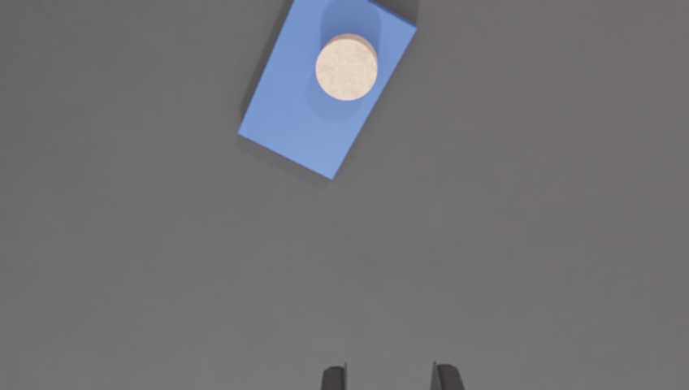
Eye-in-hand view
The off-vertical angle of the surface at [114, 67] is 90°.
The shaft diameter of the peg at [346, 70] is 1 inch.
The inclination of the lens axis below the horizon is 61°.
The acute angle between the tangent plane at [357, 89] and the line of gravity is 90°.
